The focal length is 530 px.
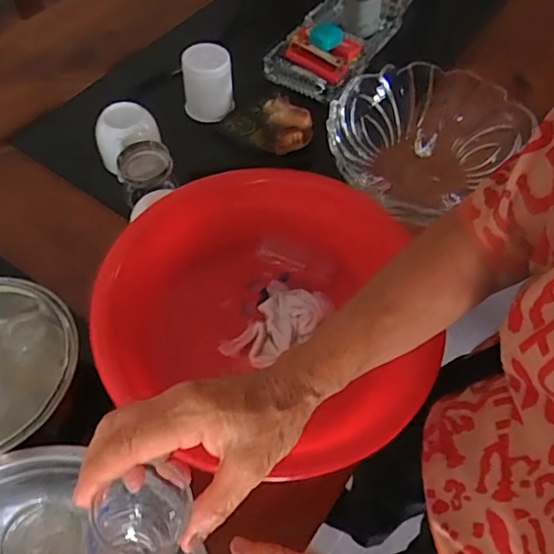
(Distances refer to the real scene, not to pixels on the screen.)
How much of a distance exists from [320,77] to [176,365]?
0.453 metres

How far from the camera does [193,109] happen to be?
737 millimetres

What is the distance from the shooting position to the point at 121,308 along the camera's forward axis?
1.699 feet

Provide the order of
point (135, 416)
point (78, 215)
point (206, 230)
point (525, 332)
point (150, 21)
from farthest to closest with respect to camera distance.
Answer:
1. point (150, 21)
2. point (78, 215)
3. point (206, 230)
4. point (525, 332)
5. point (135, 416)

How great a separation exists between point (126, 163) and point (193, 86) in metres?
0.164

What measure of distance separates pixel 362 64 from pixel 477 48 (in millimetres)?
212

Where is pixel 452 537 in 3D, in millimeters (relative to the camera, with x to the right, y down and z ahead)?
(129, 191, 391)

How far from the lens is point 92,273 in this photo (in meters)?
0.587

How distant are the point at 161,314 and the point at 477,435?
31.2 centimetres

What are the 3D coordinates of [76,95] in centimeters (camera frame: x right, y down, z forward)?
(-28.6, -25.9, 76.2)

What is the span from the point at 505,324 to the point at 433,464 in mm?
145

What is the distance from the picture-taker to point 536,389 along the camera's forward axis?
1.086 ft

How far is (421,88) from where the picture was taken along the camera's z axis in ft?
2.163

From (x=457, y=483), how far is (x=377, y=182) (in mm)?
357

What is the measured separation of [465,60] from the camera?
2.724 ft

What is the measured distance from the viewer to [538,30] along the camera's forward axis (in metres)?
0.878

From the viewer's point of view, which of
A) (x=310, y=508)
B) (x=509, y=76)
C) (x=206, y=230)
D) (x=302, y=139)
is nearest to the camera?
(x=310, y=508)

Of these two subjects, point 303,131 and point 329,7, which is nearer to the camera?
point 303,131

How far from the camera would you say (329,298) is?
55.2cm

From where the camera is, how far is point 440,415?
1.442 feet

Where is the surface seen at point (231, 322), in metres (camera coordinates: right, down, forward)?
(-0.048, 0.048, 0.563)

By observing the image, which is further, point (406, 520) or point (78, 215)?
point (406, 520)
